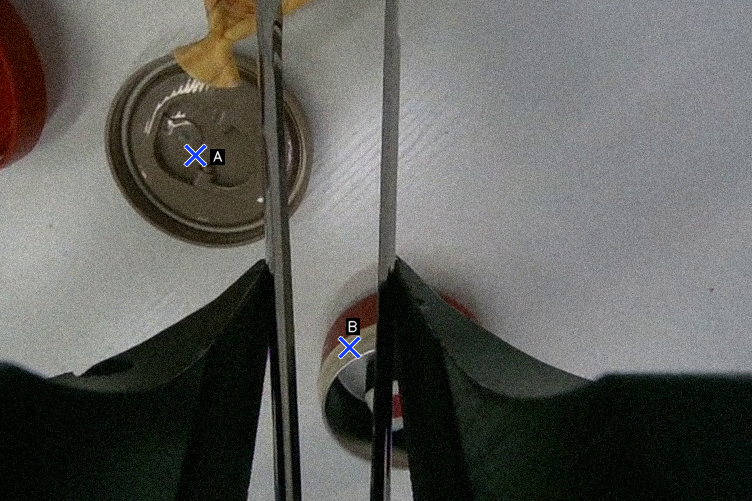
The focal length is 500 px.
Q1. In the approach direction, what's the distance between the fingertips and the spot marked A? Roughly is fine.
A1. 5 inches

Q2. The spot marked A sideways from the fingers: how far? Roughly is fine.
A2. 3 inches to the left

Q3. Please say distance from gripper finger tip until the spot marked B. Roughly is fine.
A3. 6 inches

